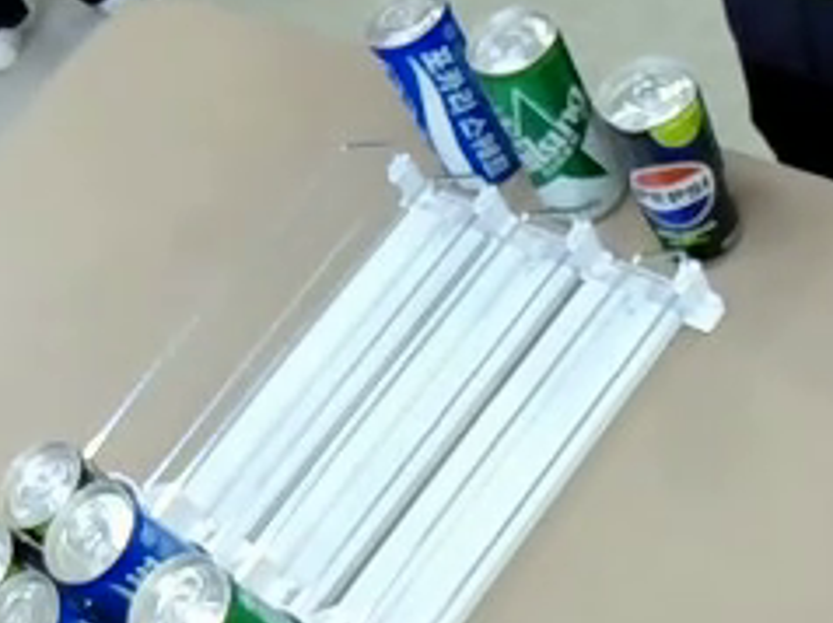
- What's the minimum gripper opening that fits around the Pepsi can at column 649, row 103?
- 4.7 centimetres.
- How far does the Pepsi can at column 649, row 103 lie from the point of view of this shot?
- 61.4 centimetres.
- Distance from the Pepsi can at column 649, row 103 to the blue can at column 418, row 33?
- 15.4 centimetres.
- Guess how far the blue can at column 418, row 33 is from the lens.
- 68.2 centimetres.
